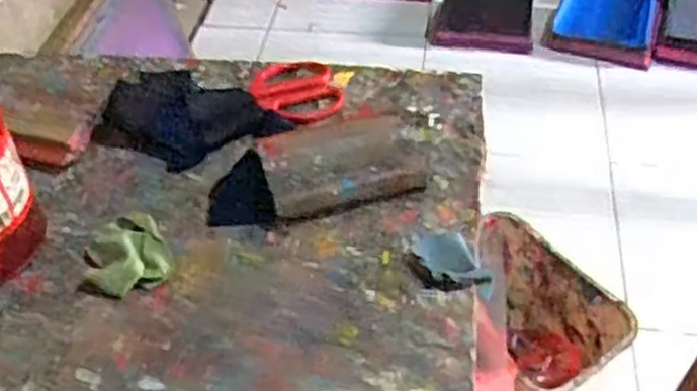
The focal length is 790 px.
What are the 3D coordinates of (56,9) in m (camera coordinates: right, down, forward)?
(-0.405, -0.258, 1.078)

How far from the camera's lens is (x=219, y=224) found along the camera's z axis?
666 mm

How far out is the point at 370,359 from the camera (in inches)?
22.60

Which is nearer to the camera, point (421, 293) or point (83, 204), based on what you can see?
point (421, 293)

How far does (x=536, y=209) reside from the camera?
157.9 cm

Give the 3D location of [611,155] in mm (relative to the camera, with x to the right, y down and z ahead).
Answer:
(543, -85, 1645)

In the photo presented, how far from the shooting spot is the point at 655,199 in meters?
1.57

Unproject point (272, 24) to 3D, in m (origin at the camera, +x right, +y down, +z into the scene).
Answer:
(-0.207, -0.465, 2.122)

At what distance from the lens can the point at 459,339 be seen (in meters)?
0.58

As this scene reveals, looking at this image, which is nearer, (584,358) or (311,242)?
(311,242)

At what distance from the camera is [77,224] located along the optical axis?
677 mm

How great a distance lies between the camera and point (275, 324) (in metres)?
0.59

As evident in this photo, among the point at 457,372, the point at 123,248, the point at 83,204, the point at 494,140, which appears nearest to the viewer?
the point at 457,372

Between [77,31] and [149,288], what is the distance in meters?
0.58

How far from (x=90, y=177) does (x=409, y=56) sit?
143.3 cm

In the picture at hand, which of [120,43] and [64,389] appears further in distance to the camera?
[120,43]

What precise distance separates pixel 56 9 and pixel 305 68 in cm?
47.3

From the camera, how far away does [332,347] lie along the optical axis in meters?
0.58

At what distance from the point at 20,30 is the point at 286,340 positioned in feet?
2.10

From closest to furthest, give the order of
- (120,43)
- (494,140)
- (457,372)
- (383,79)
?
(457,372), (383,79), (120,43), (494,140)

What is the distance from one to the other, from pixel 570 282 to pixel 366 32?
3.801 ft

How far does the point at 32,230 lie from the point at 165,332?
159 mm

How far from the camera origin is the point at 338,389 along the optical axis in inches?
22.01
